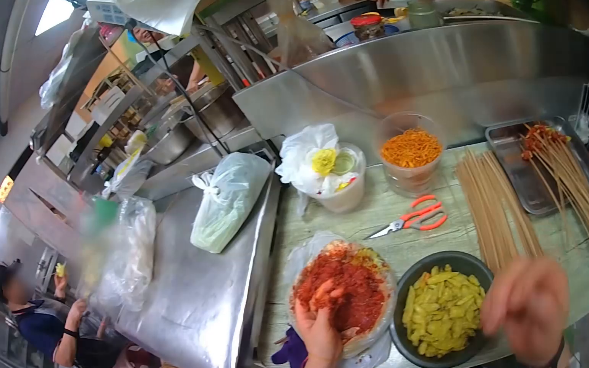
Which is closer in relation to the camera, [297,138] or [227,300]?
[227,300]

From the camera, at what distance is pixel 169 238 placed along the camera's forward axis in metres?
0.77

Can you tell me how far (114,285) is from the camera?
50.4 cm

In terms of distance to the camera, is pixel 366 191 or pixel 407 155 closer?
pixel 407 155

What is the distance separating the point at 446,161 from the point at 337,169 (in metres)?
0.31

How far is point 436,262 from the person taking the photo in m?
0.36

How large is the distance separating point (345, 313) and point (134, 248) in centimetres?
65.2

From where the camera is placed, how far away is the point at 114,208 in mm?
863

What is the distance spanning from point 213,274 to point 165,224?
48.6 cm

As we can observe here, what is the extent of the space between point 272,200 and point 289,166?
0.457 ft

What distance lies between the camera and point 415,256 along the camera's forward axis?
1.447 feet

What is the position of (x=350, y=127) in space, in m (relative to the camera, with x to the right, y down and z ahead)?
(0.150, -0.154, 0.609)

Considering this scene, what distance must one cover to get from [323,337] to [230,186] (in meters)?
0.38

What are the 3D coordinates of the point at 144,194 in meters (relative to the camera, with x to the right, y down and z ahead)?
(-0.667, 0.037, 0.895)

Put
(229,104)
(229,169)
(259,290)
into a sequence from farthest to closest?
(229,104) → (229,169) → (259,290)

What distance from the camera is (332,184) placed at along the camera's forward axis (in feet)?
1.69

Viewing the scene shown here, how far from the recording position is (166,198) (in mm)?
899

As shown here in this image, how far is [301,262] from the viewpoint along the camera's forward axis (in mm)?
520

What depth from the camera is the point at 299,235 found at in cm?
61.6

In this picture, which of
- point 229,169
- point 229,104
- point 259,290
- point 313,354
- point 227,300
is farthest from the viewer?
point 229,104

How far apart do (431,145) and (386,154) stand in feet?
0.36

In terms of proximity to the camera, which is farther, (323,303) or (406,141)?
(406,141)

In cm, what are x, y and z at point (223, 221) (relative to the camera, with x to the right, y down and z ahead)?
(-16.8, 8.7, 53.1)
